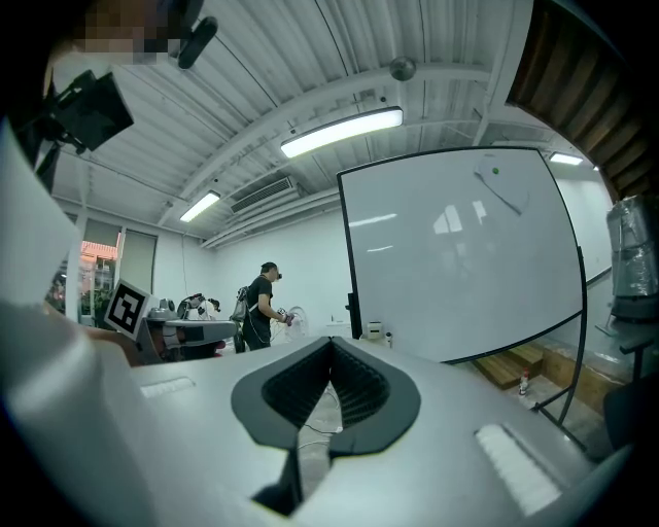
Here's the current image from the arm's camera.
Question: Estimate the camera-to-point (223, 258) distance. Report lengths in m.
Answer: Approx. 3.90 m.

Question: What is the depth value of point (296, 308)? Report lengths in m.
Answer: Approx. 2.59 m.

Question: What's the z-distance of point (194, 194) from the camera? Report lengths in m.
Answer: Approx. 2.20 m.

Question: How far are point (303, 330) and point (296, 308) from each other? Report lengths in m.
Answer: Approx. 0.42 m.

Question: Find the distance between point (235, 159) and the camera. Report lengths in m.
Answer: Approx. 1.76 m.

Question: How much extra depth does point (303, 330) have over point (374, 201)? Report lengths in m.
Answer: Approx. 1.74 m.

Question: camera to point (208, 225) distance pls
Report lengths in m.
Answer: Approx. 3.32 m.

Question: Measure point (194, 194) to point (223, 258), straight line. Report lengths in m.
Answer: Approx. 2.13 m.

